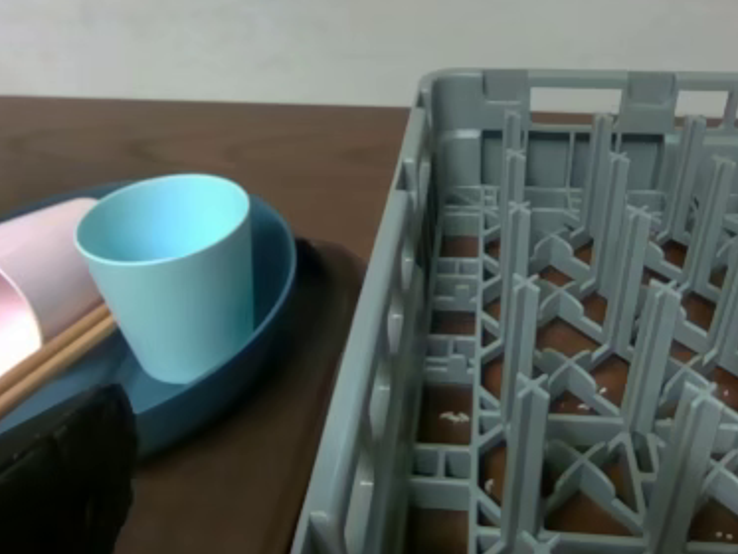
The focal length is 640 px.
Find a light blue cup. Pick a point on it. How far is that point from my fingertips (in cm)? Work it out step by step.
Where the fingertips would meet: pixel (430, 435), depth ≈ 9.5 cm
Light blue cup: pixel (163, 232), depth ≈ 31.3 cm
Ahead = object depth - fingertip depth = 31.3 - 9.5 = 21.8 cm
Right of the fingertips ≈ -13.1 cm
Down from the fingertips ≈ -1.9 cm
Total distance = √(ahead² + right² + down²) = √(21.8² + (-13.1)² + (-1.9)²) = 25.5 cm
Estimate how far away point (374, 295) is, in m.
0.179
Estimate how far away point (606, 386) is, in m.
0.311
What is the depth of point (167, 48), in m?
0.618
